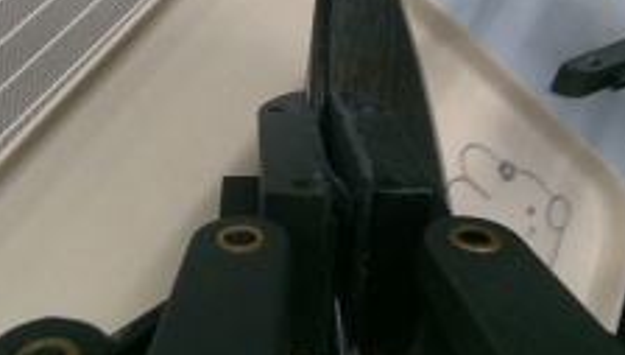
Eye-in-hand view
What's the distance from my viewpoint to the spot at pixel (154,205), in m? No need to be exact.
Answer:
The spot at pixel (154,205) sits about 0.23 metres away.
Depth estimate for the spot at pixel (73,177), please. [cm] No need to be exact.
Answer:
It's 22 centimetres away.
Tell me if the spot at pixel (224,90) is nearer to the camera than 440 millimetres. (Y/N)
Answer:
Y
